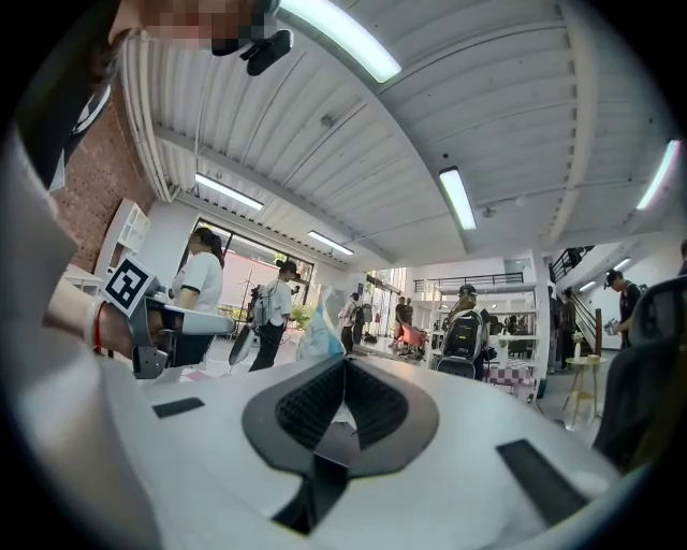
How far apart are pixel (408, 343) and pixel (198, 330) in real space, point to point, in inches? ~201.8 inches.
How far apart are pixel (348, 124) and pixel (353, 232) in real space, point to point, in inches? ~90.4 inches.
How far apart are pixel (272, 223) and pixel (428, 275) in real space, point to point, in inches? ~220.0 inches.
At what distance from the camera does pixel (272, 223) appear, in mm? ~3786 millimetres.
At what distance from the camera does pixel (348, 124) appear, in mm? ~1349 millimetres.
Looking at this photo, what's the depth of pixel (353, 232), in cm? ~353.7 centimetres.
